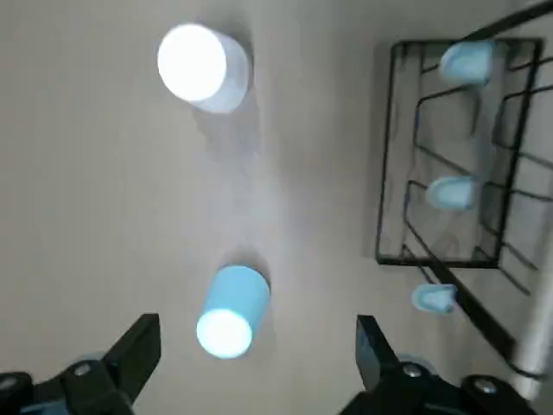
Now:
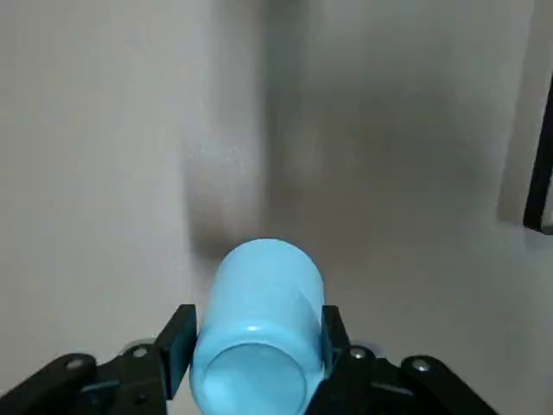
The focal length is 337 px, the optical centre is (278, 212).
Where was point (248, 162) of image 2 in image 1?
[228, 228]
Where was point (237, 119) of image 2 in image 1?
[221, 208]
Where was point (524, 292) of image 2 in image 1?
[379, 292]
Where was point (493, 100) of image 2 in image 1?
[352, 196]
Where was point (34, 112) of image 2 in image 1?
[120, 206]
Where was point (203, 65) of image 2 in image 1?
[203, 182]
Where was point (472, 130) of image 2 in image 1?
[342, 211]
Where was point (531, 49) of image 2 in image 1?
[368, 171]
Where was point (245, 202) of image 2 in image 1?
[228, 248]
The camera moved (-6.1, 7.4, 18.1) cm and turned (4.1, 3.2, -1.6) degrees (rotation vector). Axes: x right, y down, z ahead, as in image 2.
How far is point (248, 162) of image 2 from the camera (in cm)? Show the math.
In image 1: (228, 228)
Lens distortion: small
With the camera's turn undone = (228, 228) rotated by (-4.1, -3.2, 1.6) degrees = (207, 251)
Disparity in y = 251 - 162 = 89 px
Pixels from centre = 251 - 212 = 39 px
Depth = (focal length × move down - pixels from centre × move ahead) / disparity = (337 × 7.4 - 39 × 18.1) / 89 = (2493.8 - 705.9) / 89 = 1787.9 / 89 = 20.1 cm
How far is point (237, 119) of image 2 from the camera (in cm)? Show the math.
In image 1: (221, 208)
Lens distortion: small
With the camera's turn undone = (221, 208) rotated by (-4.1, -3.2, 1.6) degrees = (201, 230)
Disparity in y = 230 - 119 = 111 px
Pixels from centre = 230 - 212 = 18 px
Depth = (focal length × move down - pixels from centre × move ahead) / disparity = (337 × 7.4 - 18 × 18.1) / 111 = (2493.8 - 325.8) / 111 = 2168 / 111 = 19.5 cm
